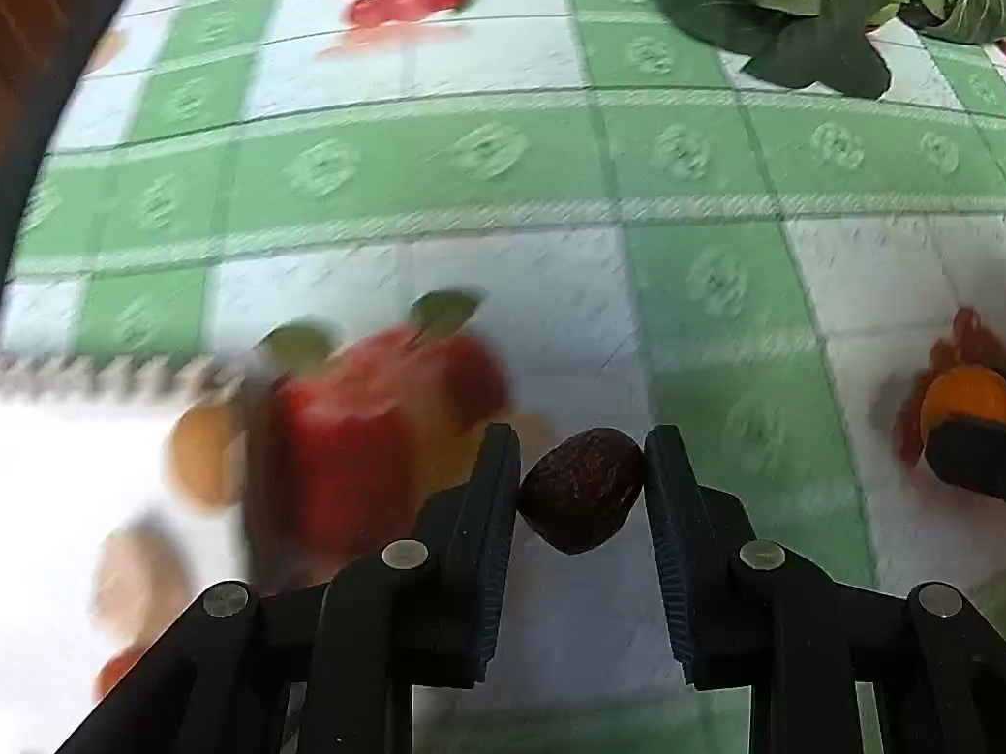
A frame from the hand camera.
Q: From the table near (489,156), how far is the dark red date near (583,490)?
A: 12.5 centimetres
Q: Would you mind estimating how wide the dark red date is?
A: 2.8 centimetres
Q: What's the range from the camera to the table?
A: 19.8 centimetres
